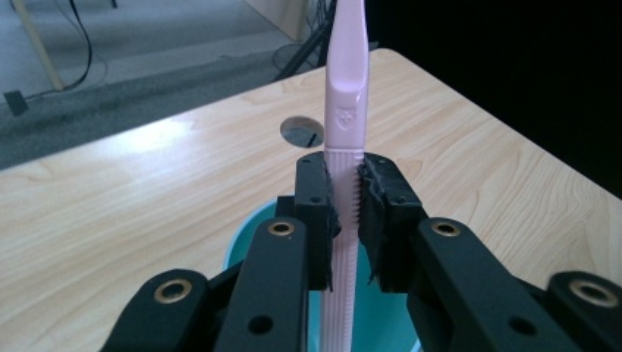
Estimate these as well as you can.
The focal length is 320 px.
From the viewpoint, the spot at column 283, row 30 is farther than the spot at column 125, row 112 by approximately 71.8 cm.
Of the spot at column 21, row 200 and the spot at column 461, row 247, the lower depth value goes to the spot at column 461, row 247.
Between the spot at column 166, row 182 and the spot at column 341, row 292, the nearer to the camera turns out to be the spot at column 341, row 292.
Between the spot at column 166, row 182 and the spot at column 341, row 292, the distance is 21.3 cm.
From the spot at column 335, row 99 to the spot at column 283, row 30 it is 203.2 cm.
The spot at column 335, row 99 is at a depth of 9.4 cm.
